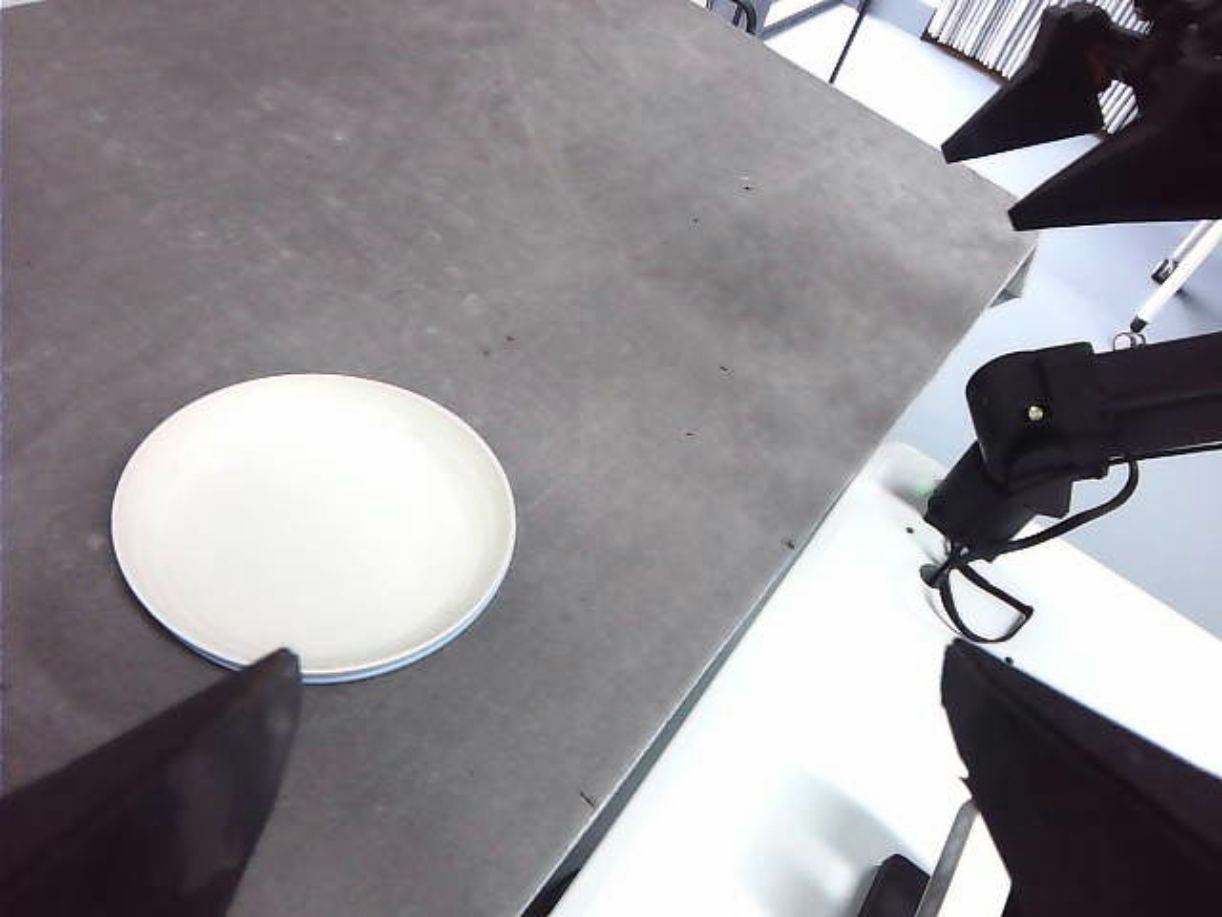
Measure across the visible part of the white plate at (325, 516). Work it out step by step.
Real span: about 21.2 cm
Edge pixels: (118, 488), (508, 563)
Span in pixels = sqrt((508 - 118)^2 + (563 - 488)^2) = 397 px
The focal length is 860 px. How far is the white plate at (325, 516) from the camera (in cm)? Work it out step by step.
Depth = focal length * real span / span in pixels = 860 * 21.2 / 397 = 45.9 cm
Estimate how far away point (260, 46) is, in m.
0.779
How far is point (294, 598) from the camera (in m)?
0.464
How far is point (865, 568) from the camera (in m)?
0.578
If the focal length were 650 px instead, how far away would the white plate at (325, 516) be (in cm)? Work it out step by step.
Depth = focal length * real span / span in pixels = 650 * 21.2 / 397 = 34.7 cm
